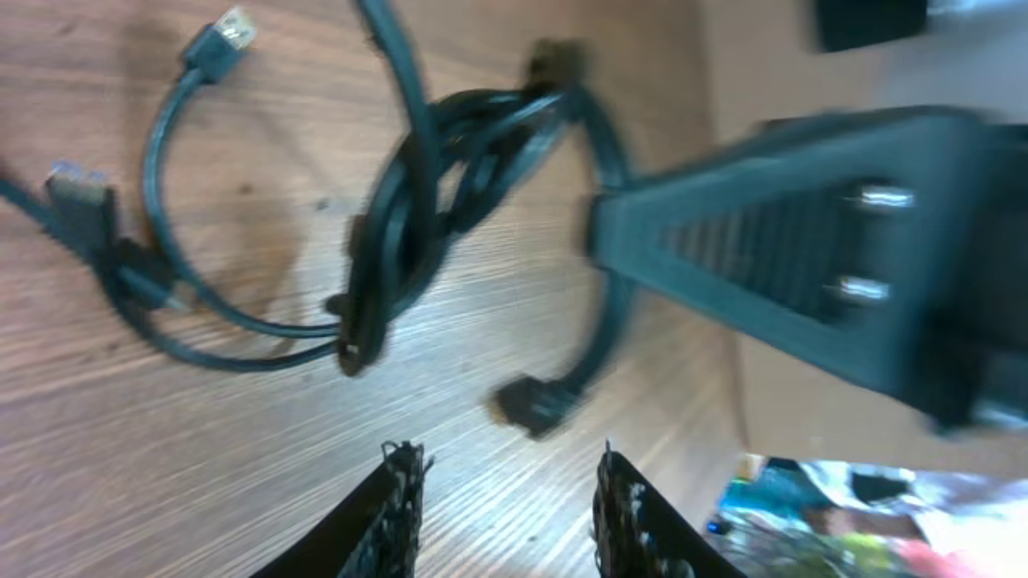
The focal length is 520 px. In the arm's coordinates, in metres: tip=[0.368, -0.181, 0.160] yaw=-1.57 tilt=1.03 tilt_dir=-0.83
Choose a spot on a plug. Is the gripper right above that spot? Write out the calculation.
Plug: at (212, 55)
Going straight down, the gripper lands at: (163, 415)
Gap right in the picture ≈ -0.003 m
Gap up in the picture ≈ 0.148 m
Picture right, in the arm's axes = (cos(yaw), sin(yaw)) = (cos(-1.57), sin(-1.57)) = (0.001, -1.000)
Picture up, in the arm's axes = (-sin(yaw), cos(yaw)) = (1.000, 0.001)
Move = gap right × picture right + gap up × picture up = -0.003 × (0.001, -1.000) + 0.148 × (1.000, 0.001) = (0.148, 0.003) m
Goal = tip + move = (0.368, -0.181) + (0.148, 0.003) = (0.516, -0.178) m
Length of the move = √(0.148² + 0.003²) = 0.148 m
Lined up (within 0.02 m)? 0.148 ≥ 0.02, so no
